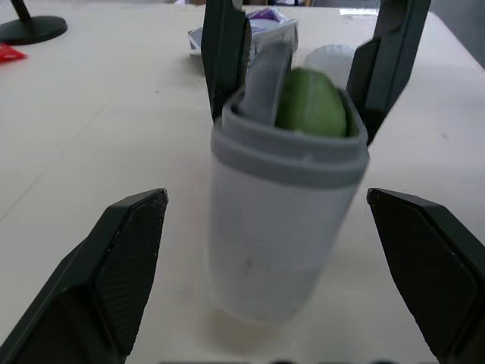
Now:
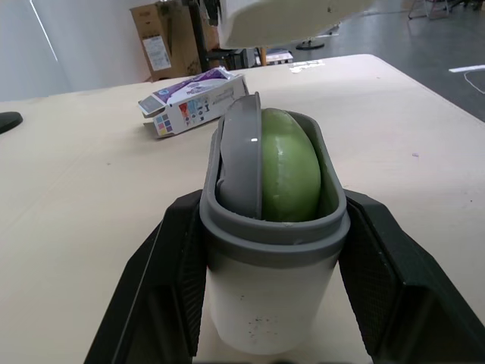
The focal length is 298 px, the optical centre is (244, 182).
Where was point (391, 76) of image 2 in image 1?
[445, 45]
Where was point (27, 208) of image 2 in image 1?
[86, 121]
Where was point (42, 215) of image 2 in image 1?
[100, 131]
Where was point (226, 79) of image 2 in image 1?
[278, 22]
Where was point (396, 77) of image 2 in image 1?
[450, 48]
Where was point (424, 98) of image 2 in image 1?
[471, 78]
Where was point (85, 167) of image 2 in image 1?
[135, 91]
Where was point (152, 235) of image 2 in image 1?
on the gripper
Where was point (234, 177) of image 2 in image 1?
moved
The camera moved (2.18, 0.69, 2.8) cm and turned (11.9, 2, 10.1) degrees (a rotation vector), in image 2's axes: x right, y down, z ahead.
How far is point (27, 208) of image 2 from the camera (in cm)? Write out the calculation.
Match in image 1: (86, 121)
Lens distortion: small
Without the rotation = (86, 121) rotated by (-11.9, -2, -10.1) degrees = (71, 212)
Parallax in x = 71 − 27 = 44 px
Pixels from centre = 71 − 244 = -173 px
Depth = (focal length × move right − pixels from centre × move ahead) / parallax = (298 × 2.18 − (-173) × 2.8) / 44 = (649.64 − (-484.4)) / 44 = 1134.04 / 44 = 25.8 cm
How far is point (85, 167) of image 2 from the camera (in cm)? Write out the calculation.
Match in image 1: (135, 91)
Lens distortion: small
Without the rotation = (135, 91) rotated by (-11.9, -2, -10.1) degrees = (118, 175)
Parallax in x = 118 − 85 = 33 px
Pixels from centre = 118 − 244 = -126 px
Depth = (focal length × move right − pixels from centre × move ahead) / parallax = (298 × 2.18 − (-126) × 2.8) / 33 = (649.64 − (-352.8)) / 33 = 1002.44 / 33 = 30.4 cm
